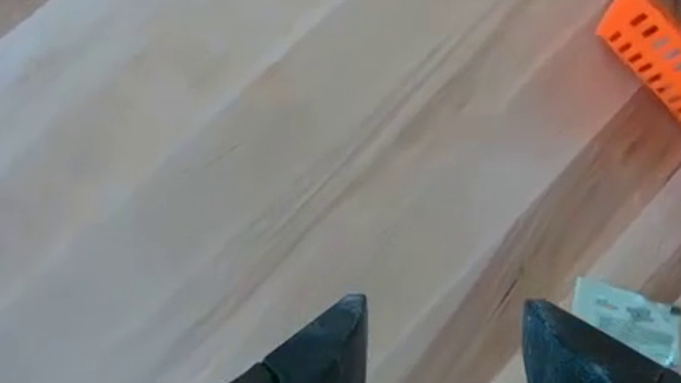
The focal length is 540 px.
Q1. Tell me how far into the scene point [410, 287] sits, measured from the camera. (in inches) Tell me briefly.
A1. Around 9.9 in.

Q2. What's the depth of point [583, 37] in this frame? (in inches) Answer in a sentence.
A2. That's 10.8 in.

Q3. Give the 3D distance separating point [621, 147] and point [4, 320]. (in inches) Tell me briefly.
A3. Around 11.8 in, point to point.

